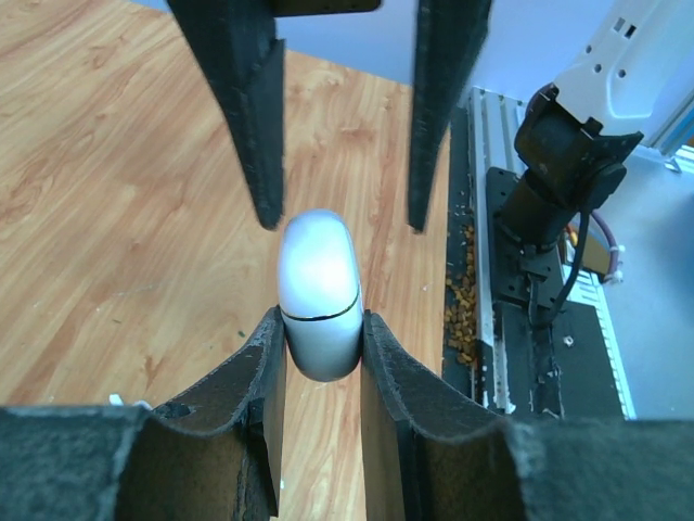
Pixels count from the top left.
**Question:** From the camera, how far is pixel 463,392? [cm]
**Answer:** Pixel 463,392 lies at roughly 38 cm from the camera.

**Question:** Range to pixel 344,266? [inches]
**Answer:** The camera is separated from pixel 344,266 by 5 in.

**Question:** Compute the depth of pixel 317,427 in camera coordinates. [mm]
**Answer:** The estimated depth of pixel 317,427 from the camera is 312 mm.

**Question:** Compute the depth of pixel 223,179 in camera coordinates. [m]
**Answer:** Pixel 223,179 is at a depth of 0.45 m.

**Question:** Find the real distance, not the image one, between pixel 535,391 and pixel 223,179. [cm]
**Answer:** The direct distance between pixel 535,391 and pixel 223,179 works out to 33 cm.

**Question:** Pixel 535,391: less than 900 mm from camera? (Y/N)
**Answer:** Y.

